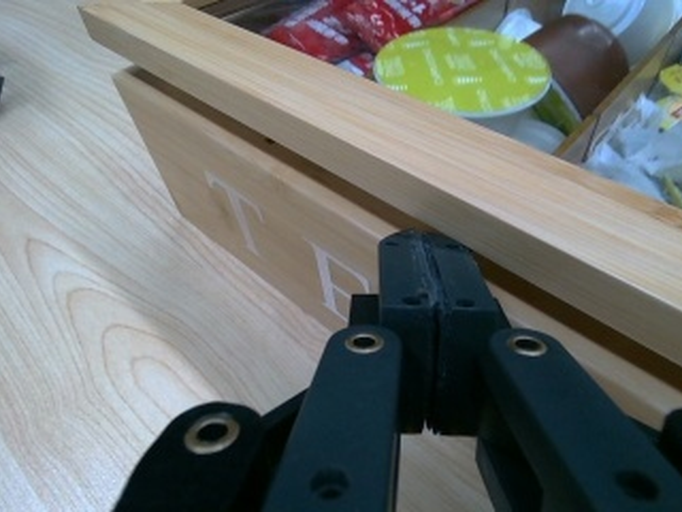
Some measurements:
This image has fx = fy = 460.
From the camera's viewpoint, the closer of the red packets @ [356, 24] and the yellow-green lid @ [459, 71] is the yellow-green lid.
Of the brown pod @ [589, 58] and the surface at [397, 286], the more remote from the camera is the brown pod @ [589, 58].
Measured in 3D, the distance from the red packets @ [356, 24] to the tea box @ [250, 201] is 7.9 centimeters.
Relative to the camera, the tea box @ [250, 201] sits at a depth of 15.9 centimeters.
The depth offset of the surface at [427, 478] relative to the surface at [384, 94] is 3.4 centimeters.
The range from the camera to the surface at [672, 69] is 17.7 centimeters.
In the depth comparison of the surface at [171, 387] and the surface at [92, 299], the closer one is the surface at [171, 387].
The surface at [231, 124] sits 14.9 centimeters from the camera.
